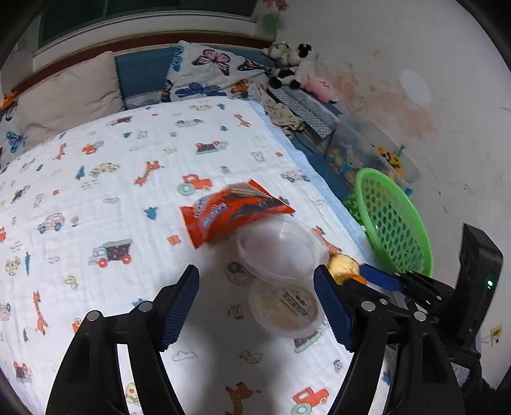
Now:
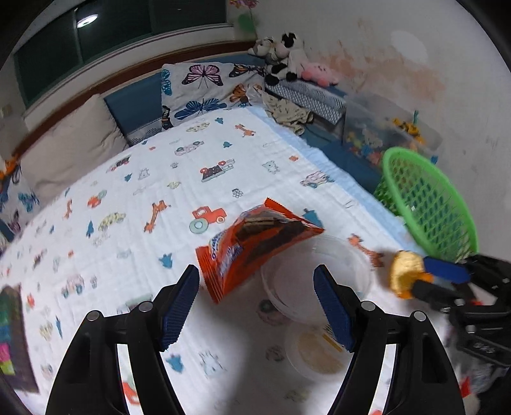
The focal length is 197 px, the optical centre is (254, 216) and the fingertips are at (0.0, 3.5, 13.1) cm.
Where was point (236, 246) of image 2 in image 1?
[223, 204]
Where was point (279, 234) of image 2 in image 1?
[259, 203]
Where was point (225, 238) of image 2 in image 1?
[213, 198]
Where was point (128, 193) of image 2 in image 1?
[125, 148]
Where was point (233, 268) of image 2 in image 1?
[216, 222]
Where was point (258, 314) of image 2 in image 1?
[226, 273]
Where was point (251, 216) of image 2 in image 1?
[236, 187]
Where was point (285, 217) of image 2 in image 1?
[265, 194]
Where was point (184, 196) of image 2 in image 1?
[177, 162]
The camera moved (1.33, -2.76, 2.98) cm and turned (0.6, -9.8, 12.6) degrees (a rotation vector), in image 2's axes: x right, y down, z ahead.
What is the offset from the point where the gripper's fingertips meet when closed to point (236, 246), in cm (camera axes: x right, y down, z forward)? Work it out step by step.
Match in image 1: (223, 204)
Lens distortion: small
With the camera's turn undone = (223, 204) rotated by (-0.6, 9.8, -12.6) degrees = (255, 209)
Shift in y = 209 - 246 = -37 px
Pixels from centre = 209 - 216 = -7 px
Depth = (focal length · move down - pixels from centre · move ahead) / shift = (197 · (-2.76) - (-7) · 2.98) / (-37) = (-543.72 - (-20.86)) / (-37) = -522.86 / (-37) = 14.1 cm
Right of the camera = (x - centre x) · depth / focal length = (236 - 254) · 14.1 / 197 = -1.3 cm
Down from the camera = (y - centre y) · depth / focal length = (246 - 216) · 14.1 / 197 = 2.1 cm
Offset = (right, down, depth) - fingertips = (-1.3, 2.1, 14.1) - (0.0, 3.5, 13.1) = (-1.3, -1.4, 1.0) cm
Would the fingertips close on that exact spot? maybe
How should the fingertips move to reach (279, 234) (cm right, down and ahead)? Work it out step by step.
Match in image 1: (259, 203)
Lens distortion: small
With the camera's turn undone = (259, 203) rotated by (-0.6, 9.8, -12.6) degrees = (290, 200)
Shift in y = 200 - 234 = -34 px
Pixels from centre = 200 - 216 = -16 px
Depth = (focal length · move down - pixels from centre · move ahead) / shift = (197 · (-2.76) - (-16) · 2.98) / (-34) = (-543.72 - (-47.68)) / (-34) = -496.04 / (-34) = 14.6 cm
Right of the camera = (x - centre x) · depth / focal length = (279 - 254) · 14.6 / 197 = 1.9 cm
Down from the camera = (y - centre y) · depth / focal length = (234 - 216) · 14.6 / 197 = 1.3 cm
Offset = (right, down, depth) - fingertips = (1.9, 1.3, 14.6) - (0.0, 3.5, 13.1) = (1.9, -2.2, 1.5) cm
Would the fingertips close on that exact spot? no
